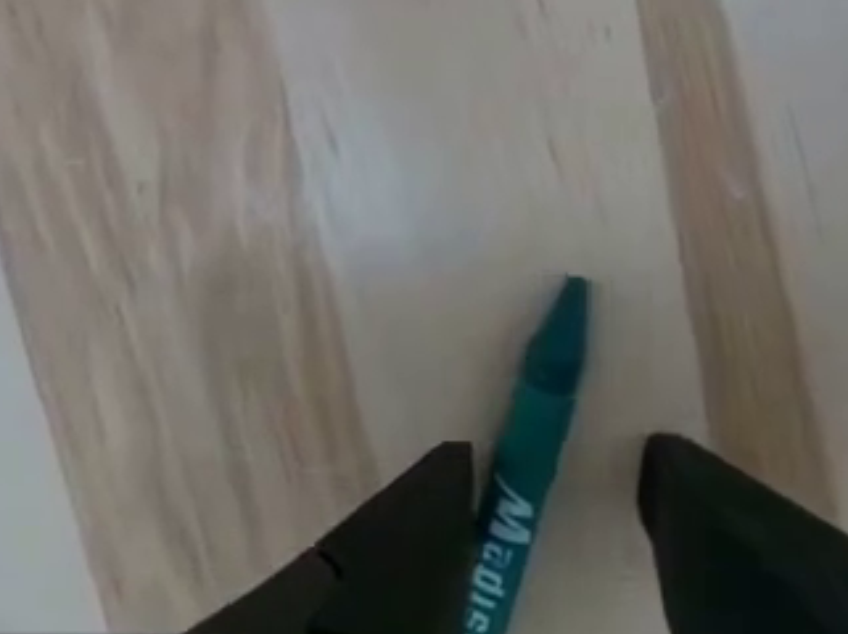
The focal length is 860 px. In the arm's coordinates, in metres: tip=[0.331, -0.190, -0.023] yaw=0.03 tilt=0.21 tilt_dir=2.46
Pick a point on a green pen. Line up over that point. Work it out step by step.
Green pen: at (545, 392)
Going straight down, the gripper lands at: (569, 482)
Offset right in the image: about -0.001 m
Offset up in the image: about 0.017 m
Image right, in the arm's axes = (cos(yaw), sin(yaw)) = (cos(0.03), sin(0.03)) = (1.000, 0.030)
Image up, in the arm's axes = (-sin(yaw), cos(yaw)) = (-0.030, 1.000)
Move = offset right * image right + offset up * image up = -0.001 * (1.000, 0.030) + 0.017 * (-0.030, 1.000) = (-0.002, 0.017) m
Target = tip + move = (0.331, -0.190) + (-0.002, 0.017) = (0.329, -0.173) m
Distance to move = sqrt((-0.002)^2 + 0.017^2) = 0.017 m
Lined up to begin with (within 0.02 m)? 0.017 < 0.02, so yes
